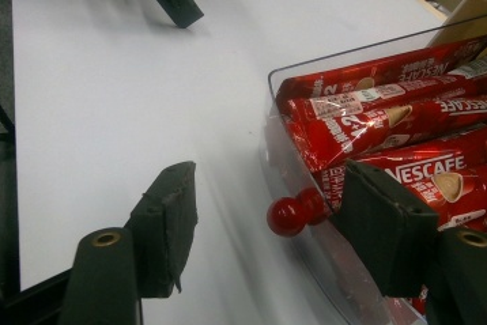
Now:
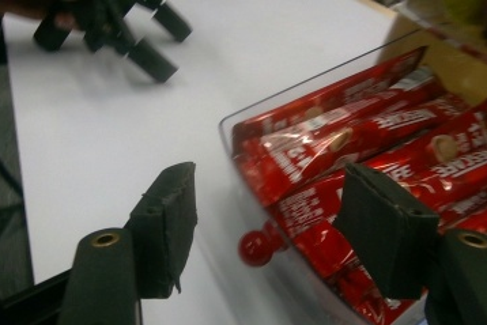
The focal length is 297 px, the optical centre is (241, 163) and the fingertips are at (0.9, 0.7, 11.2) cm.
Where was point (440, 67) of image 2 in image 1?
out of view
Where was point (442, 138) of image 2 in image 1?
out of view
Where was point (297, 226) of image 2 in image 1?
[335, 200]
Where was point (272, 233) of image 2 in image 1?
[310, 203]
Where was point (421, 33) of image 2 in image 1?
out of view
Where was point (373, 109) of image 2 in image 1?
[430, 91]
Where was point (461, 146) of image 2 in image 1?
out of view
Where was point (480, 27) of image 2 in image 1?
out of view
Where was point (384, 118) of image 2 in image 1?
[446, 103]
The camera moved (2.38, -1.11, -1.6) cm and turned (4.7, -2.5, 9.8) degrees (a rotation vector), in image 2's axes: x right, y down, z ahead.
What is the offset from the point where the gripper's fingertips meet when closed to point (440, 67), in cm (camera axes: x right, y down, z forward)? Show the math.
In image 1: out of view, so can't triangulate
Depth ≈ 19.3 cm
Right of the camera = (x - centre x) * depth / focal length = (440 - 241) * 19.3 / 297 = 12.9 cm
Down from the camera = (y - centre y) * depth / focal length = (67 - 163) * 19.3 / 297 = -6.2 cm
Offset = (right, down, depth) - fingertips = (12.9, -6.2, 19.3) - (0.9, 0.7, 11.2) = (12.0, -6.9, 8.1) cm
Would closing now pinch that exact spot? no
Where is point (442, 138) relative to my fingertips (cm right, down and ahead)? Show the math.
In image 1: out of view, so can't triangulate
Depth ≈ 15.3 cm
Right of the camera = (x - centre x) * depth / focal length = (442 - 241) * 15.3 / 297 = 10.4 cm
Down from the camera = (y - centre y) * depth / focal length = (138 - 163) * 15.3 / 297 = -1.3 cm
Offset = (right, down, depth) - fingertips = (10.4, -1.3, 15.3) - (0.9, 0.7, 11.2) = (9.5, -2.0, 4.1) cm
Would closing now pinch that exact spot? no
